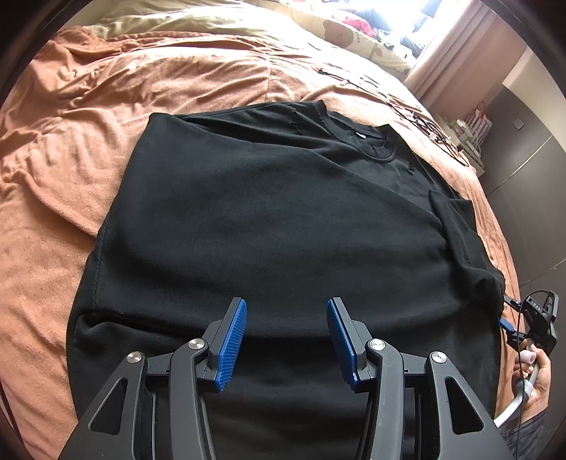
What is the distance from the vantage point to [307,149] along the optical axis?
0.237m

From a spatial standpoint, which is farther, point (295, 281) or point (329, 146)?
point (329, 146)

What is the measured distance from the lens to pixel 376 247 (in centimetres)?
20.4

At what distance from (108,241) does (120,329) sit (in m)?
0.067

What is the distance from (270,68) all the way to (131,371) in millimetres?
465

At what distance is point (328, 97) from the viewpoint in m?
0.324

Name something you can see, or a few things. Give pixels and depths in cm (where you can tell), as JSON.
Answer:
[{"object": "black T-shirt", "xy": [276, 219], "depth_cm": 18.1}, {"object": "orange-brown blanket", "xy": [88, 149]}]

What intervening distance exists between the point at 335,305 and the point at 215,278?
0.081 meters

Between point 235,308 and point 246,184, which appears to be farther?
point 246,184

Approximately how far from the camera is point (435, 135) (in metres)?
0.481

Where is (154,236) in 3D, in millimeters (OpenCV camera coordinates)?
(-95, -7, 139)

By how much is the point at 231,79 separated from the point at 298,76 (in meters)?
0.132

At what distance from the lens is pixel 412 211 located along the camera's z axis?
260 millimetres

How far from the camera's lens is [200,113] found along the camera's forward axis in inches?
9.32

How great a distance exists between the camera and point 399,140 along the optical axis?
0.329 meters

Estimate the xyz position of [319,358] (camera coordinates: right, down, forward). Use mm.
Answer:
(24, 79, 137)

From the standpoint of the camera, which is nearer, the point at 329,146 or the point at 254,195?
the point at 254,195

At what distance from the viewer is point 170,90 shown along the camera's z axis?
0.789 ft
